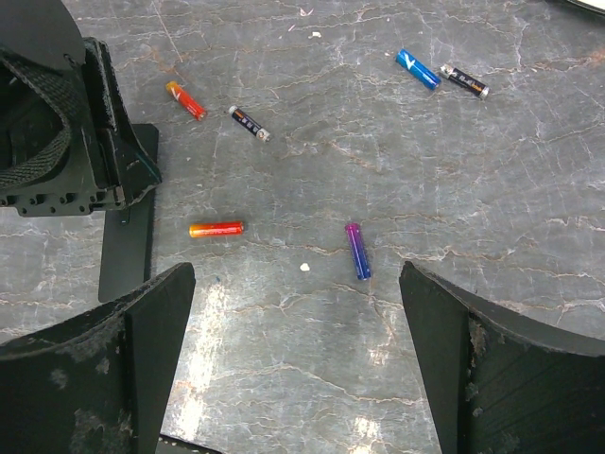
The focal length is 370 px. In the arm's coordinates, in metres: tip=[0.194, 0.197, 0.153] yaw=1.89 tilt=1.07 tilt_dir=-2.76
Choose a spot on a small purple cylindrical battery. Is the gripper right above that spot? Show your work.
Small purple cylindrical battery: pixel (354, 232)
Going straight down, the gripper lands at: (318, 284)
Gap right in the picture ≈ 0.029 m
Gap up in the picture ≈ 0.039 m
Picture right, in the arm's axes = (cos(yaw), sin(yaw)) = (cos(1.89), sin(1.89)) = (-0.314, 0.949)
Picture up, in the arm's axes = (-sin(yaw), cos(yaw)) = (-0.949, -0.314)
Move = gap right · picture right + gap up · picture up = 0.029 · (-0.314, 0.949) + 0.039 · (-0.949, -0.314) = (-0.046, 0.015) m
Goal = tip + move = (0.194, 0.197) + (-0.046, 0.015) = (0.148, 0.212) m
Distance to move = √((-0.046)² + 0.015²) = 0.048 m
Lined up (within 0.02 m)? 0.048 ≥ 0.02, so no
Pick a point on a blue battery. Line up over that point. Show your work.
Blue battery: pixel (404, 59)
Going straight down, the gripper lands at: (318, 284)
Gap right in the picture ≈ 0.075 m
Gap up in the picture ≈ 0.180 m
Picture right, in the arm's axes = (cos(yaw), sin(yaw)) = (cos(1.89), sin(1.89)) = (-0.314, 0.949)
Picture up, in the arm's axes = (-sin(yaw), cos(yaw)) = (-0.949, -0.314)
Move = gap right · picture right + gap up · picture up = 0.075 · (-0.314, 0.949) + 0.180 · (-0.949, -0.314) = (-0.194, 0.015) m
Goal = tip + move = (0.194, 0.197) + (-0.194, 0.015) = (0.000, 0.212) m
Distance to move = √((-0.194)² + 0.015²) = 0.195 m
Already lined up (within 0.02 m)? 0.195 ≥ 0.02, so no
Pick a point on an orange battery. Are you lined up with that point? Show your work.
Orange battery: pixel (173, 87)
Going straight down, the gripper lands at: (318, 284)
Gap right in the picture ≈ -0.120 m
Gap up in the picture ≈ 0.168 m
Picture right, in the arm's axes = (cos(yaw), sin(yaw)) = (cos(1.89), sin(1.89)) = (-0.314, 0.949)
Picture up, in the arm's axes = (-sin(yaw), cos(yaw)) = (-0.949, -0.314)
Move = gap right · picture right + gap up · picture up = -0.120 · (-0.314, 0.949) + 0.168 · (-0.949, -0.314) = (-0.122, -0.167) m
Goal = tip + move = (0.194, 0.197) + (-0.122, -0.167) = (0.072, 0.030) m
Distance to move = √((-0.122)² + (-0.167)²) = 0.207 m
Lined up (within 0.02 m)? 0.207 ≥ 0.02, so no
